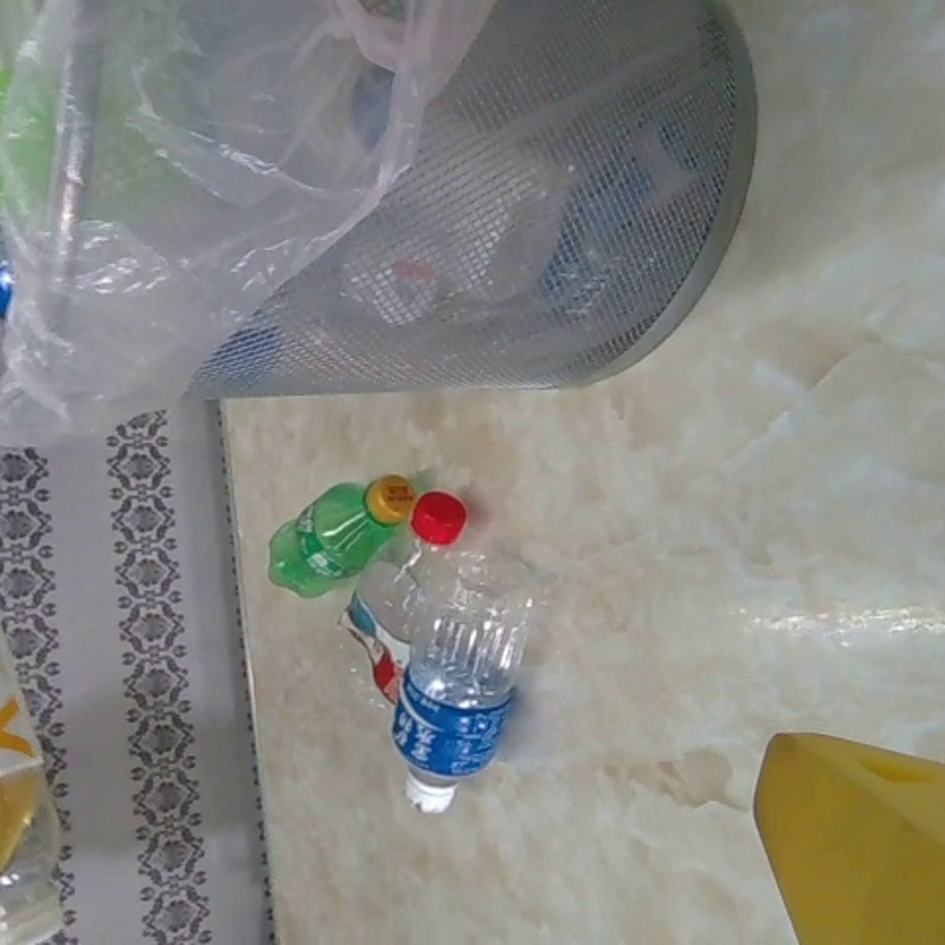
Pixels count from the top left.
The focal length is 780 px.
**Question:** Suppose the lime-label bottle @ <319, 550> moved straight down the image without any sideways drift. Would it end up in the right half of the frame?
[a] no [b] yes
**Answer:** a

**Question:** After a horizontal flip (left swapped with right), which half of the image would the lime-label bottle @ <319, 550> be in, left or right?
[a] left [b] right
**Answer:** b

